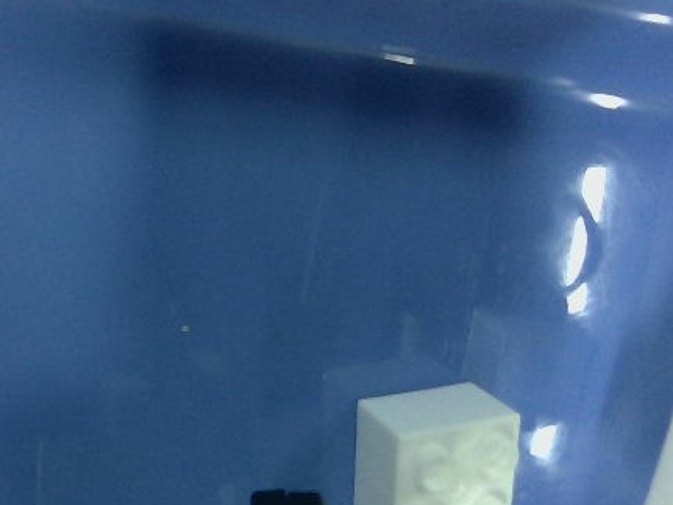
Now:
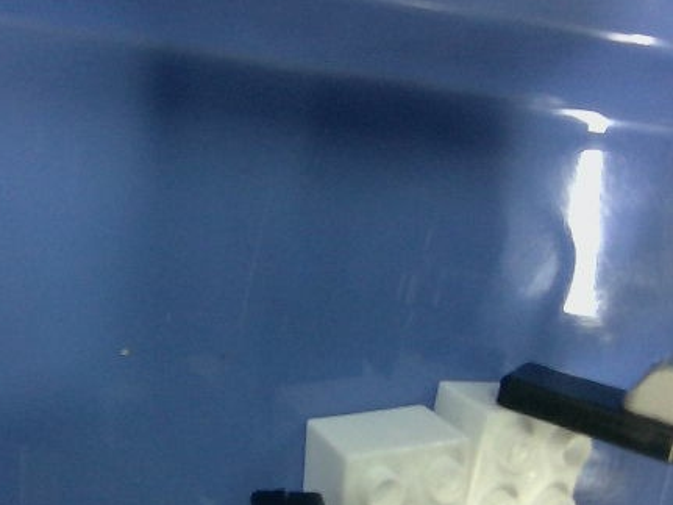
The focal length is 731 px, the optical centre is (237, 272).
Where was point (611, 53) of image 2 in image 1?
[649, 42]
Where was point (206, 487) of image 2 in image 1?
[242, 469]
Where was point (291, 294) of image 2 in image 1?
[329, 279]
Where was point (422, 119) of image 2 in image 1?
[461, 106]
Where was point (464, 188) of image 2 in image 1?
[500, 175]
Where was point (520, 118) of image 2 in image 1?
[556, 106]
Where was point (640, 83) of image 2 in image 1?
out of view
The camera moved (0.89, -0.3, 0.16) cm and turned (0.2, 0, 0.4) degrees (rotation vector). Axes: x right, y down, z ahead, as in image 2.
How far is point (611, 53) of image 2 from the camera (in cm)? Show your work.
Same point in image 1: (649, 42)
Lens distortion: small
Corrected for the turn = (649, 42) rotated by (-0.2, 0, -0.4) degrees = (647, 42)
Parallax in x = 647 - 611 = 36 px
Pixels from centre = 647 - 237 = 410 px
Depth = (focal length * move right - pixels from centre * move ahead) / parallax = (731 * 0.89 - 410 * 0.16) / 36 = (650.59 - 65.6) / 36 = 584.99 / 36 = 16.2 cm
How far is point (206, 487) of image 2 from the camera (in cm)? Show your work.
Same point in image 1: (242, 469)
Lens distortion: small
Corrected for the turn = (242, 469) rotated by (-0.2, 0, -0.4) degrees = (243, 472)
Parallax in x = 243 - 206 = 37 px
Pixels from centre = 243 - 237 = 6 px
Depth = (focal length * move right - pixels from centre * move ahead) / parallax = (731 * 0.89 - 6 * 0.16) / 37 = (650.59 - 0.96) / 37 = 649.63 / 37 = 17.6 cm
